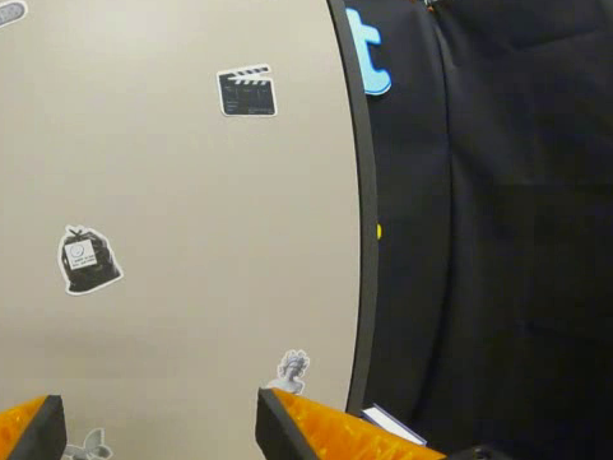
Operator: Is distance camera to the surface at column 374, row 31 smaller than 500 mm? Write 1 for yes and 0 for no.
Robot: 0
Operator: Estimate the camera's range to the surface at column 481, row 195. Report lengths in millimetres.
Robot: approx. 1136 mm
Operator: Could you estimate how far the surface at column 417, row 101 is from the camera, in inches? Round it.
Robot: approx. 45 in
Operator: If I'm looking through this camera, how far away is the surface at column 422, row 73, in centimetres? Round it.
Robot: approx. 115 cm
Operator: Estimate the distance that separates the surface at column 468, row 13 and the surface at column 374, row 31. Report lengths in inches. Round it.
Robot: approx. 14 in
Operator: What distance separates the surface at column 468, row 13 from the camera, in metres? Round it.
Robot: approx. 1.07 m
